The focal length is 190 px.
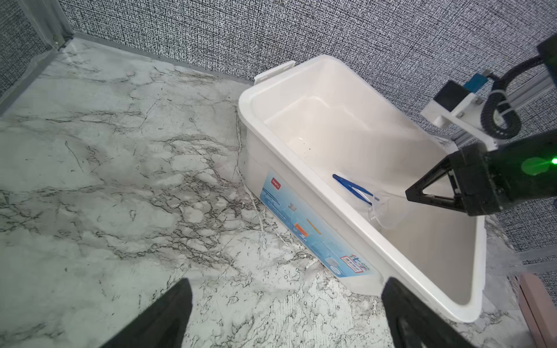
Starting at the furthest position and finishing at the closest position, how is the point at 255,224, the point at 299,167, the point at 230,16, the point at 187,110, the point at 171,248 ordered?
the point at 230,16 > the point at 187,110 > the point at 255,224 > the point at 171,248 > the point at 299,167

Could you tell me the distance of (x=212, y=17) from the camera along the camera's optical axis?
1.413 ft

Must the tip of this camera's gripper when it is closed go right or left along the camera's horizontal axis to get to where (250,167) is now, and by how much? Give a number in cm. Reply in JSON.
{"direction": "left", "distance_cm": 5.4}

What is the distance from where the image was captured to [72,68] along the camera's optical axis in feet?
1.194

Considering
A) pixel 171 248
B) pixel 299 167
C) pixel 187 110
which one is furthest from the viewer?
pixel 187 110

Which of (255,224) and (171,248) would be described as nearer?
(171,248)

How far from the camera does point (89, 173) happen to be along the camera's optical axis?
0.957ft

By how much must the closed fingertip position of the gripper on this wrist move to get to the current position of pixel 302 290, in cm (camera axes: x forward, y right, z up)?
(21.6, 2.6, -11.6)

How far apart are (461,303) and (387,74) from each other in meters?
0.543

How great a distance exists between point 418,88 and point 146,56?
0.737 metres

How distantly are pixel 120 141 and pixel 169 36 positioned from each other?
0.279 meters

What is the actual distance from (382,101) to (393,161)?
104 millimetres

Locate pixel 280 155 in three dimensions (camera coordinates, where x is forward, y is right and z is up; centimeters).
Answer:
(20.3, -0.6, 2.3)

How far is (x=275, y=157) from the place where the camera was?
22.9cm

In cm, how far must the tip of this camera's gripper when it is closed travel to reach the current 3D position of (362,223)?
12.4

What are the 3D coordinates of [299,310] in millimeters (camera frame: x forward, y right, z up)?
(295, 20, -187)

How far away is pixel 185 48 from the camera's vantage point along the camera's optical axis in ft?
1.545

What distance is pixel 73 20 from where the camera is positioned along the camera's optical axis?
1.369 feet

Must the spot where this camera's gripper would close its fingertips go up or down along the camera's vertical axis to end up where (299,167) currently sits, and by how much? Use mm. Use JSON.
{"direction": "up", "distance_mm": 62}

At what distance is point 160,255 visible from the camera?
272 mm

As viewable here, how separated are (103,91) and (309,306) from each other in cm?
50.9

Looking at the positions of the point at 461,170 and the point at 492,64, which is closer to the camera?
the point at 461,170

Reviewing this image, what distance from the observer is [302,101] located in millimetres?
356

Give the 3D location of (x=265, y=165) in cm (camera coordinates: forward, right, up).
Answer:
(25.9, -2.9, 1.6)

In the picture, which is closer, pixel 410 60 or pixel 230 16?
pixel 230 16

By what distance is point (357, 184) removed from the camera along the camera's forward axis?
0.432m

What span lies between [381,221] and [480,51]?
512mm
